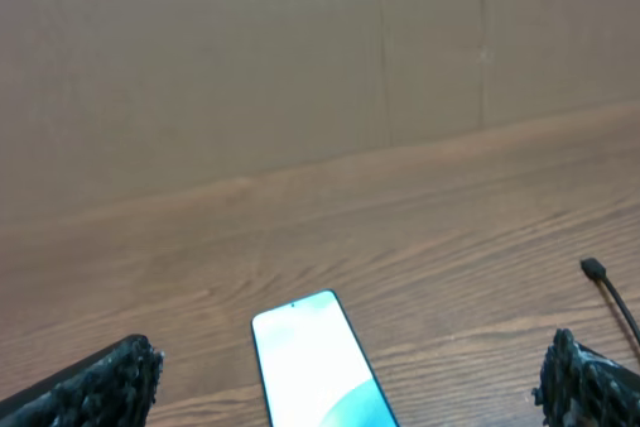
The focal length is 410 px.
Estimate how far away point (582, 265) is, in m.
0.352
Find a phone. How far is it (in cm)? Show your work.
Position in the image: (325, 397)
Endpoints: (266, 398), (368, 362)
Span in the image = sqrt((368 - 266)^2 + (398 - 362)^2) = 108 px
Actual span ≈ 7.4 cm
Depth = focal length * actual span / span in the image = 410 * 7.4 / 108 = 28.1 cm
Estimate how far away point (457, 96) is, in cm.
62.0
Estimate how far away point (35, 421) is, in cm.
6.4
